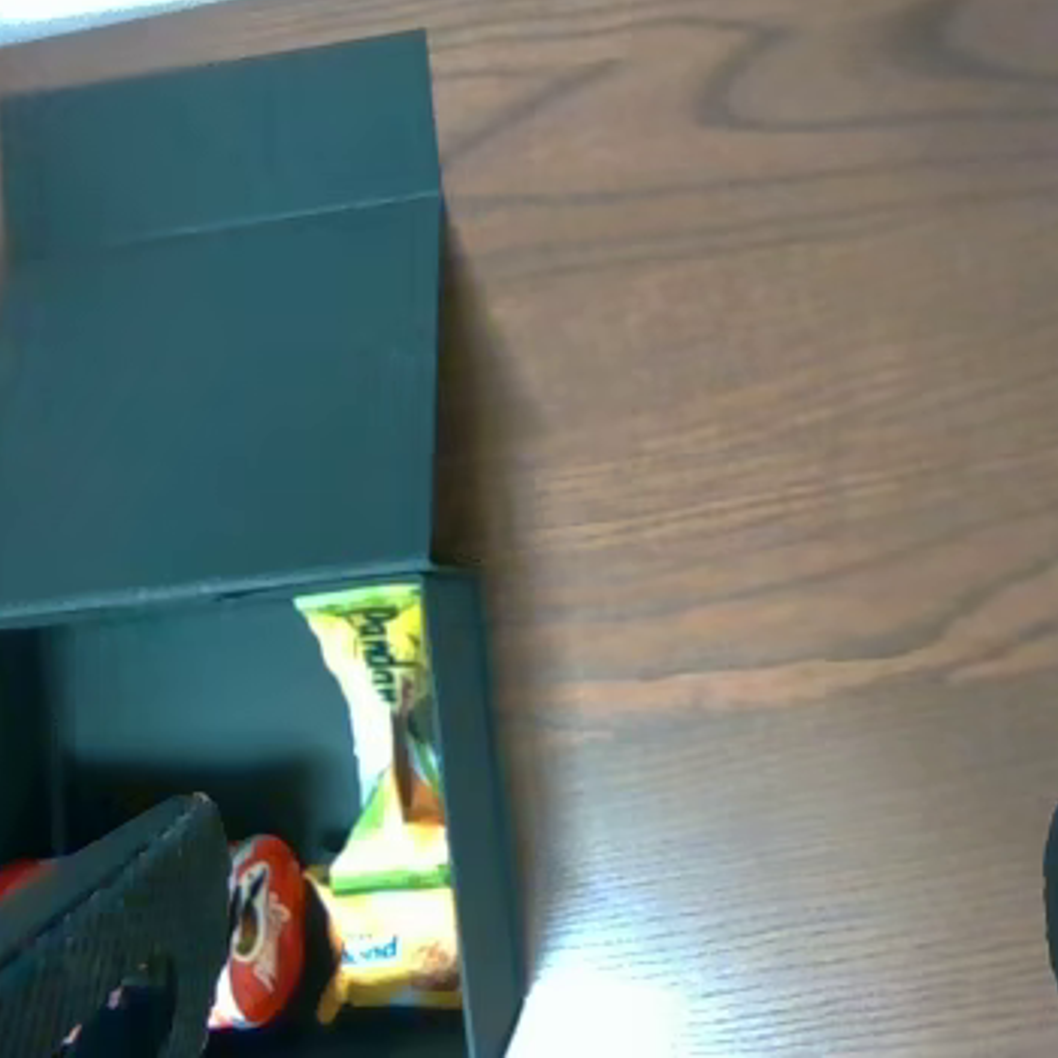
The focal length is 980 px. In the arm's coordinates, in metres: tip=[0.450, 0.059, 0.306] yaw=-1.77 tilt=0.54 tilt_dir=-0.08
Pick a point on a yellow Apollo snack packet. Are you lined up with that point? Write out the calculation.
Yellow Apollo snack packet: pixel (394, 926)
Going straight down, the gripper lands at: (677, 678)
Gap right in the image ≈ -0.107 m
Gap up in the image ≈ -0.094 m
Image right, in the arm's axes = (cos(yaw), sin(yaw)) = (cos(-1.77), sin(-1.77)) = (-0.198, -0.980)
Image up, in the arm's axes = (-sin(yaw), cos(yaw)) = (0.980, -0.198)
Move = gap right × image right + gap up × image up = -0.107 × (-0.198, -0.980) + (-0.094) × (0.980, -0.198) = (-0.071, 0.123) m
New position = tip + move = (0.450, 0.059) + (-0.071, 0.123) = (0.379, 0.182) m
Length of the move = √((-0.071)² + 0.123²) = 0.142 m
Lined up (within 0.02 m)? 0.142 ≥ 0.02, so no
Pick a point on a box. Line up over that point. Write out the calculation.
Box: pixel (179, 482)
Going straight down, the gripper lands at: (677, 678)
Gap right in the image ≈ -0.184 m
Gap up in the image ≈ 0.072 m
Image right, in the arm's axes = (cos(yaw), sin(yaw)) = (cos(-1.77), sin(-1.77)) = (-0.198, -0.980)
Image up, in the arm's axes = (-sin(yaw), cos(yaw)) = (0.980, -0.198)
Move = gap right × image right + gap up × image up = -0.184 × (-0.198, -0.980) + 0.072 × (0.980, -0.198) = (0.107, 0.166) m
New position = tip + move = (0.450, 0.059) + (0.107, 0.166) = (0.557, 0.225) m
Length of the move = √(0.107² + 0.166²) = 0.197 m
Already lined up (within 0.02 m)? 0.197 ≥ 0.02, so no
